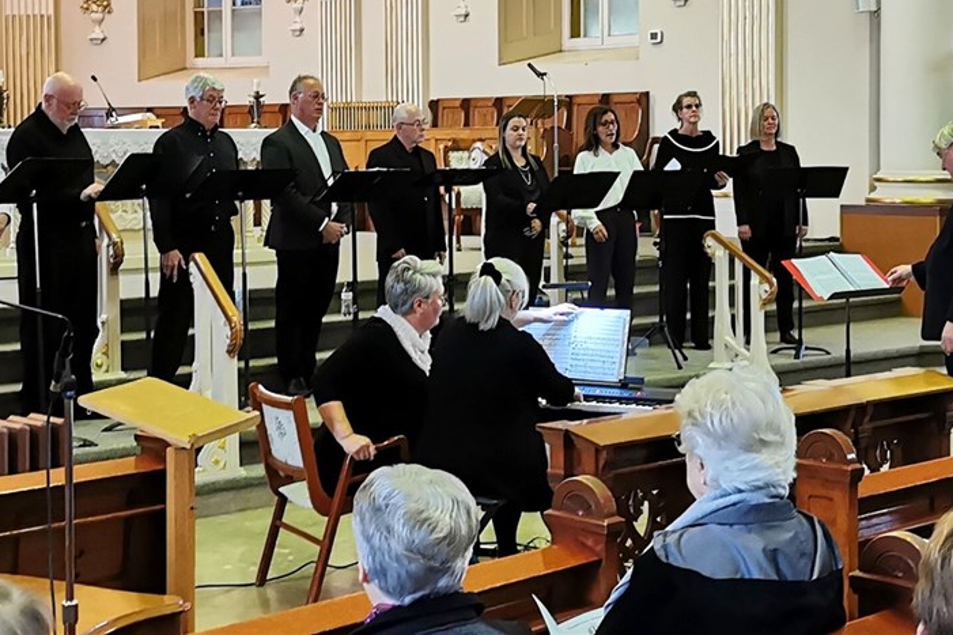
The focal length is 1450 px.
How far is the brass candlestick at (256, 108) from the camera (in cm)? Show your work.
Endpoints: (258, 89), (253, 128)
True span ≈ 30.0 cm
Span in the image = sqrt((258 - 253)^2 + (128 - 89)^2) = 39 px
Distance from the camera = focal length * true span / span in the image = 1450 * 30.0 / 39 = 1115.4 cm
